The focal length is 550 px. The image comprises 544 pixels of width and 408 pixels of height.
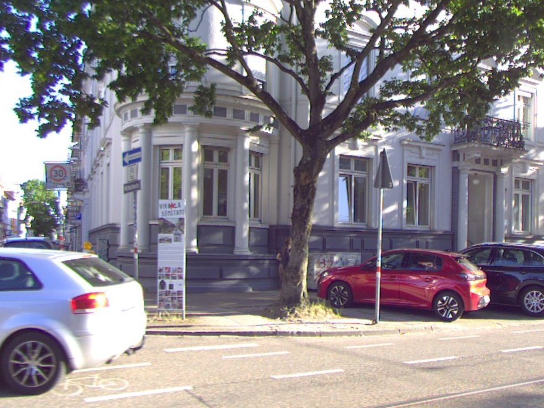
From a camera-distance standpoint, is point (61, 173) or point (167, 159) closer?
point (61, 173)

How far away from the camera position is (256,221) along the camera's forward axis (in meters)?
16.8

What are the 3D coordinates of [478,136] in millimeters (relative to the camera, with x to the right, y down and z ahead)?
(8010, -2547, 20953)

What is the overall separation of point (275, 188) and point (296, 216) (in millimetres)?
5977

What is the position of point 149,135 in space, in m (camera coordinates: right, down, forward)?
(-3.45, -1.85, 16.42)

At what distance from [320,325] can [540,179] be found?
55.0ft

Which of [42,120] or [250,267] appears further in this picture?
[250,267]

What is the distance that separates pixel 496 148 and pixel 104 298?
18227 millimetres

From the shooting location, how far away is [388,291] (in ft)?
39.6

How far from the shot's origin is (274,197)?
17.4 metres

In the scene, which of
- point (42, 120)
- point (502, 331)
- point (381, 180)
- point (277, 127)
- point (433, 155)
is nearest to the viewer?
point (502, 331)

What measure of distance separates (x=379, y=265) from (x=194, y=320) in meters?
4.57

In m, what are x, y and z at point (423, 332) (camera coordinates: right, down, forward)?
(2.65, 2.15, 9.31)

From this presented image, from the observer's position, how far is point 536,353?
7.23 meters

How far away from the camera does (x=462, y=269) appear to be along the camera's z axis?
11384mm

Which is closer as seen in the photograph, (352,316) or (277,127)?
(352,316)

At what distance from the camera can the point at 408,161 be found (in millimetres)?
22159

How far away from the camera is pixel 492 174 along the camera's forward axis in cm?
2070

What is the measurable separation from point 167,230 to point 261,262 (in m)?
6.18

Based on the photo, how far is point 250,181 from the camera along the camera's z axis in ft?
56.1

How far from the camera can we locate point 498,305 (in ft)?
43.4

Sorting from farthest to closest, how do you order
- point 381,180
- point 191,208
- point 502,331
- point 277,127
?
point 277,127 > point 191,208 > point 381,180 > point 502,331

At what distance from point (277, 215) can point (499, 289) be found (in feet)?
23.5
